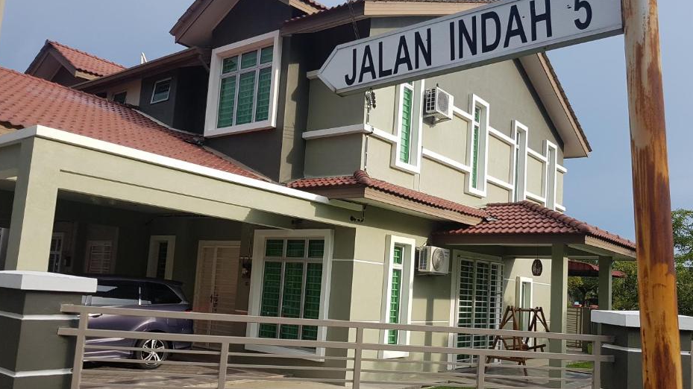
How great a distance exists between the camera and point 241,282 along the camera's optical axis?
12.0 m

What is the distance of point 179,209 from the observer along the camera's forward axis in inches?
340

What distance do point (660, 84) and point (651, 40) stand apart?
0.23 metres

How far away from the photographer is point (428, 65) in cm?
443

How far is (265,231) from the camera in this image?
38.0 ft

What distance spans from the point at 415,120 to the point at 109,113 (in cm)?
574

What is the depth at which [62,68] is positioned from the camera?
59.6 feet

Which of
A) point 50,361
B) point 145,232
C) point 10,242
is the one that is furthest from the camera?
point 145,232

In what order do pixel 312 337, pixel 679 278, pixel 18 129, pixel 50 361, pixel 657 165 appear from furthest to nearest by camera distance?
pixel 679 278 → pixel 312 337 → pixel 18 129 → pixel 50 361 → pixel 657 165

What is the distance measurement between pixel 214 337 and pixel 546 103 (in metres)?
13.6

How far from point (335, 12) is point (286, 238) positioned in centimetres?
385

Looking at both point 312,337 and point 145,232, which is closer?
point 312,337

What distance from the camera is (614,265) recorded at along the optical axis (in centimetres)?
2565

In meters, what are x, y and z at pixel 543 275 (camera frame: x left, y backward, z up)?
(-4.98, -16.77, -2.05)

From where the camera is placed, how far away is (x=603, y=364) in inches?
222

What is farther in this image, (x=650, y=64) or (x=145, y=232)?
(x=145, y=232)

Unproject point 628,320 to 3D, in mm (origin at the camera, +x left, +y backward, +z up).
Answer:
(-2241, -5254, -999)

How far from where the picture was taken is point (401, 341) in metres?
11.6

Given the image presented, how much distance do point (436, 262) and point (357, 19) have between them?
4.47 meters

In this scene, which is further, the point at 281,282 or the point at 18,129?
the point at 281,282

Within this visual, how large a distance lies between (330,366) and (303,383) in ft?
1.59

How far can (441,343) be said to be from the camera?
516 inches

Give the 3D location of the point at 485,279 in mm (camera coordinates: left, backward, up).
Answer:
(-3064, -14576, -1876)
